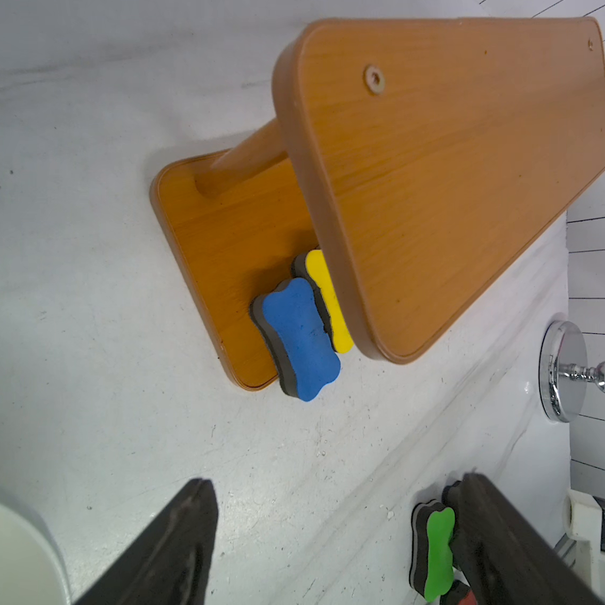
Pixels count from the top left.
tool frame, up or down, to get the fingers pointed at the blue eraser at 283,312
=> Down.
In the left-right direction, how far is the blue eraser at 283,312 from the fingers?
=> Left: 2.6 cm.
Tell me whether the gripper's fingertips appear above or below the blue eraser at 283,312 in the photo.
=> Below.
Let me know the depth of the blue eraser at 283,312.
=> Around 21.6 cm.
